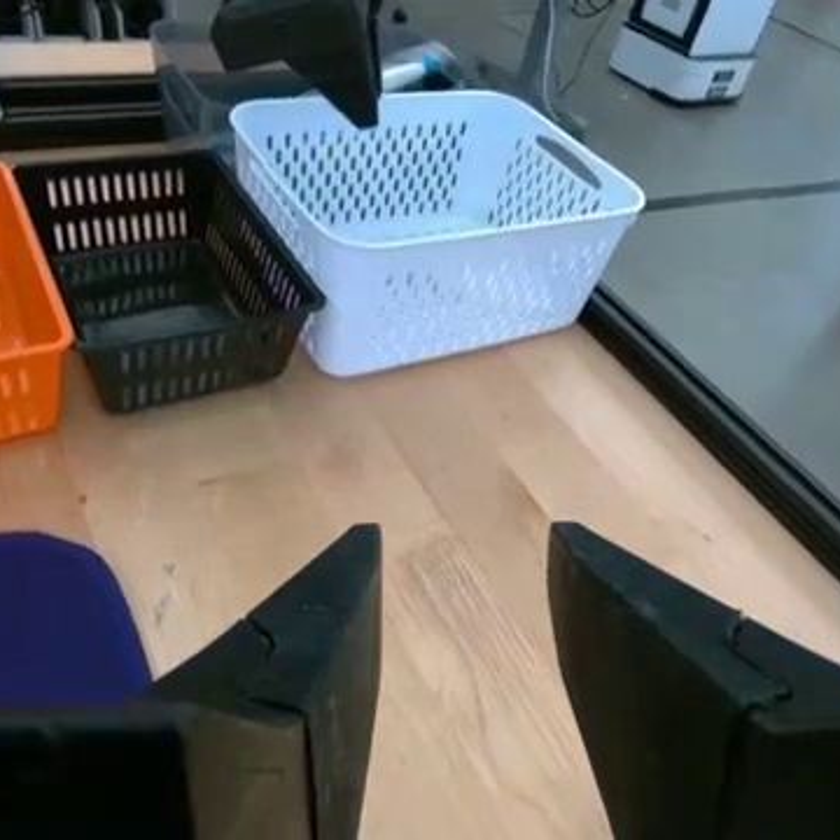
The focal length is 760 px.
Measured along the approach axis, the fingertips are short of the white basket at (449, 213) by 43 centimeters.
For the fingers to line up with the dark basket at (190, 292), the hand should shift 12 centimeters left.
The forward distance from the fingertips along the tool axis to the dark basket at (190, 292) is 32 centimeters.
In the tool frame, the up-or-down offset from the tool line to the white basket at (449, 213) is 1 centimeter up.
